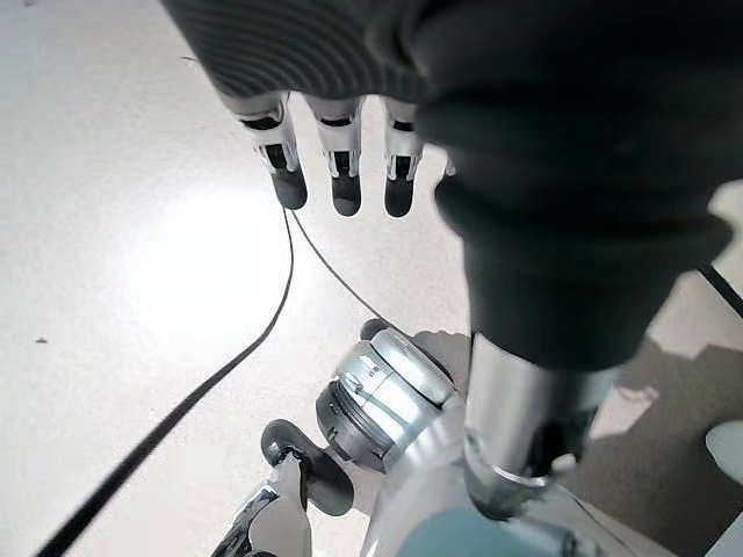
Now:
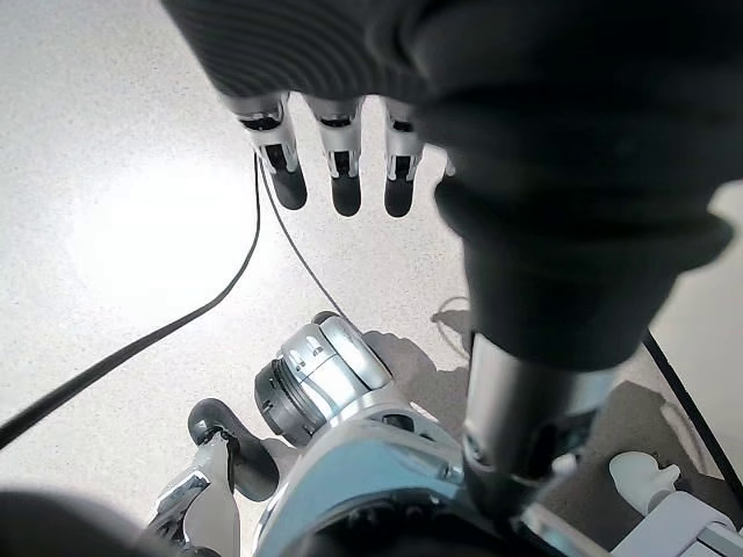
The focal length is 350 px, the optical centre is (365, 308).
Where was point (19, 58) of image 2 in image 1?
[53, 131]
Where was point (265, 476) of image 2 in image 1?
[339, 490]
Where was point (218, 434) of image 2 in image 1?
[291, 454]
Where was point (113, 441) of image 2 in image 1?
[196, 472]
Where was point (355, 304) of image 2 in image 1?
[401, 308]
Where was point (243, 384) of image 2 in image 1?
[305, 403]
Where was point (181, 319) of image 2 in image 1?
[238, 349]
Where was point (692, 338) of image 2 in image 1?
out of view
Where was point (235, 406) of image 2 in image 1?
[301, 424]
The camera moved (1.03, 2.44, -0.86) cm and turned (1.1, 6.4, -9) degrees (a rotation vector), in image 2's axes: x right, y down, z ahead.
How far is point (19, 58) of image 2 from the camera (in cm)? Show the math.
Same point in image 1: (53, 131)
Lens distortion: small
With the camera's turn undone = (53, 131) rotated by (-1.1, -6.4, 9) degrees = (15, 66)
Disparity in y = 66 − 58 = 8 px, too small to triangulate
Estimated depth ≈ 60.1 cm
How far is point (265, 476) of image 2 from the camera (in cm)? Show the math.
Same point in image 1: (339, 490)
Lens distortion: small
With the camera's turn undone = (339, 490) rotated by (-1.1, -6.4, 9) degrees = (269, 493)
Disparity in y = 493 − 476 = 17 px
Pixels from centre = 493 − 308 = 185 px
Depth = (focal length × move down − pixels from centre × move ahead) ÷ disparity = (350 × 2.44 − 185 × (-0.86)) ÷ 17 = (854 − (-159.1)) ÷ 17 = 1013.1 ÷ 17 = 59.6 cm
